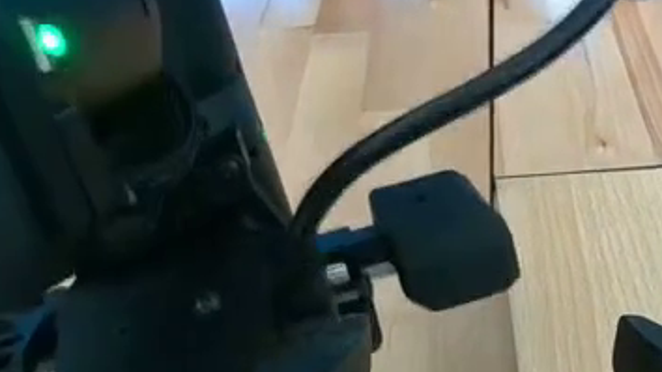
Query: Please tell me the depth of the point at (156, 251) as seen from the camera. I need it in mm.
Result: About 161 millimeters.
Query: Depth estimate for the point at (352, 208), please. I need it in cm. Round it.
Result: About 37 centimeters.
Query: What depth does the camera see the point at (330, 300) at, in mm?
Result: About 161 millimeters.
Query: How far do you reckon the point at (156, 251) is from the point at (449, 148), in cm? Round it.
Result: About 26 centimeters.
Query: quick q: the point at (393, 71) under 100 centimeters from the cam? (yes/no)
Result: Yes.
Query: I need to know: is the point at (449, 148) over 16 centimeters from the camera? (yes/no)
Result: Yes.
